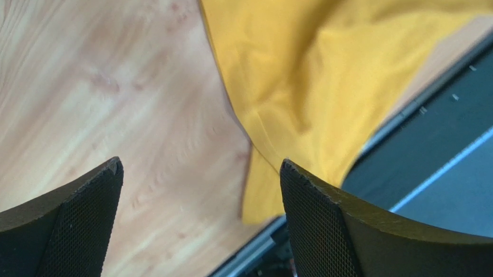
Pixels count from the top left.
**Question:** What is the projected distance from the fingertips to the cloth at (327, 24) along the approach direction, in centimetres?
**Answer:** Something like 18.5 cm.

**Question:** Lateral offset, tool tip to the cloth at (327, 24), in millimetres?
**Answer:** 120 mm to the right, more or less.

